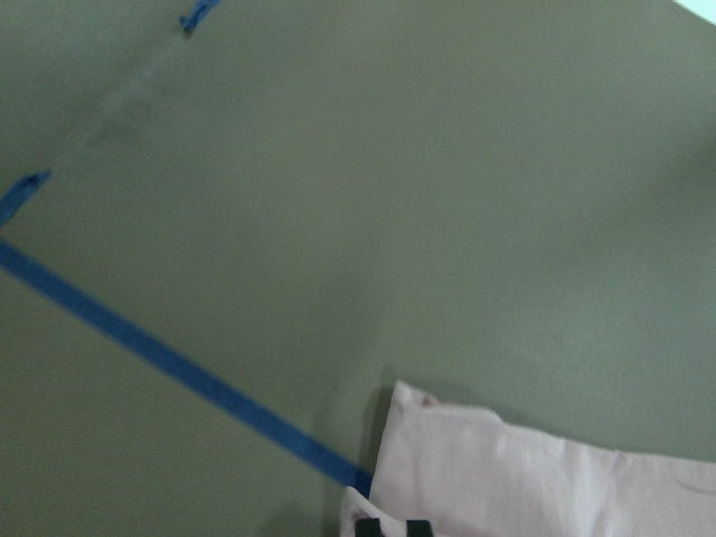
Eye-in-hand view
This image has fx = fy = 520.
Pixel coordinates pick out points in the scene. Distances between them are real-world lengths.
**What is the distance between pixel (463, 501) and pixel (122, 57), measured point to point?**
It's about 283 mm.

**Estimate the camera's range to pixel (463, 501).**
230 mm, roughly.

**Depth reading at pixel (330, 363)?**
Maybe 243 mm.

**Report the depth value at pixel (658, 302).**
I'd estimate 294 mm.

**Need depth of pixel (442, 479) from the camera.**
231 mm from the camera.

